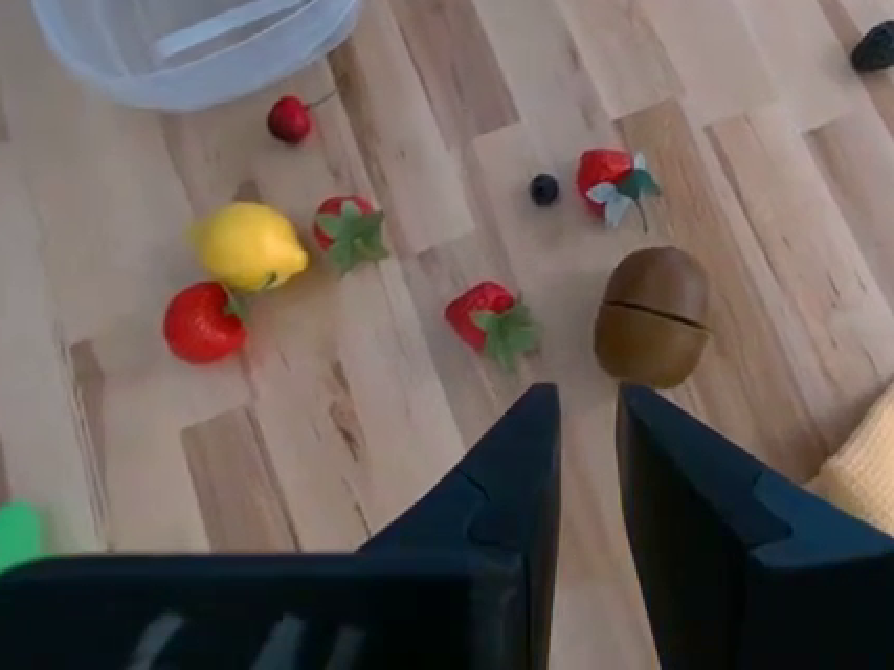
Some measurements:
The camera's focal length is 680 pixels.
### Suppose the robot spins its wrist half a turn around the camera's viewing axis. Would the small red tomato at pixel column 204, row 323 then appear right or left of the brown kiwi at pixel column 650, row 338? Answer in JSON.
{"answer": "right"}

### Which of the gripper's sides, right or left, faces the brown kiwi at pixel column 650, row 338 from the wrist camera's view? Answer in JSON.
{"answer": "right"}

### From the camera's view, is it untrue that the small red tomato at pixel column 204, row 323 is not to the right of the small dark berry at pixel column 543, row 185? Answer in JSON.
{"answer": "no"}

